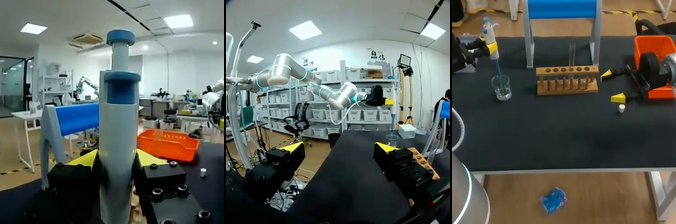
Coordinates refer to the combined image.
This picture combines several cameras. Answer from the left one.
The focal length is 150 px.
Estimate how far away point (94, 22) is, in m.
3.16
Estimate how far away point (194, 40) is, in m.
3.72
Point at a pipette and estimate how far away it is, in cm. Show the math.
Position in the image: (118, 145)
Edge pixels: (99, 141), (136, 145)
Size in the image = √((136 - 99)² + (145 - 141)²) = 37 px
Actual size ≈ 2.0 cm
Distance = focal length × actual size / size in the image = 150 × 2.0 / 37 = 8.1 cm
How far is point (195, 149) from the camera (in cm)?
53.2
